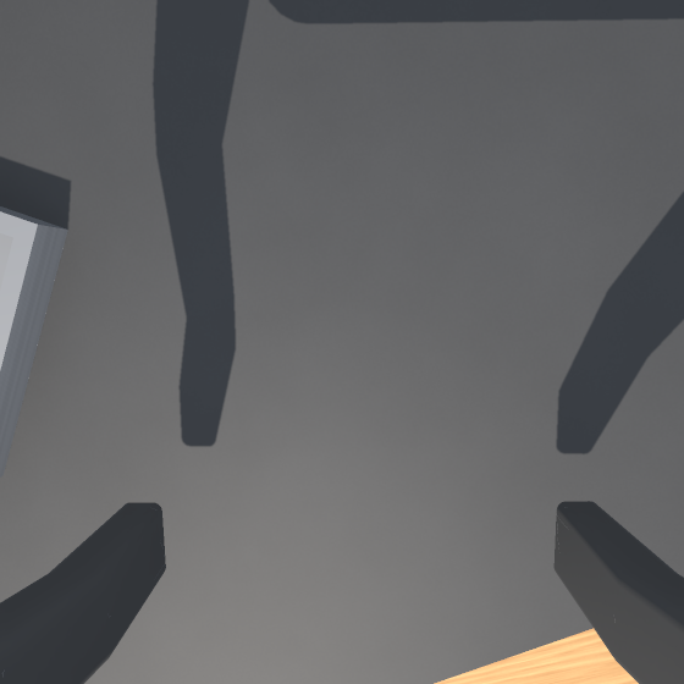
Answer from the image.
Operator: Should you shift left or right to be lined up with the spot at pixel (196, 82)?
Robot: left
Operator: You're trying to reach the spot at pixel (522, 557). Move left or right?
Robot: right
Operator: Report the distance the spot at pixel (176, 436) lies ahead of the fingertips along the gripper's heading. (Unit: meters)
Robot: 0.028
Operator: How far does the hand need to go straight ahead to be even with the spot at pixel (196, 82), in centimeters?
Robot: 3.0
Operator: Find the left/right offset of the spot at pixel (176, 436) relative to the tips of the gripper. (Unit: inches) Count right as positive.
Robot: -2.1
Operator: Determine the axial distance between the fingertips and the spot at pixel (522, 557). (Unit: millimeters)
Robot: 25
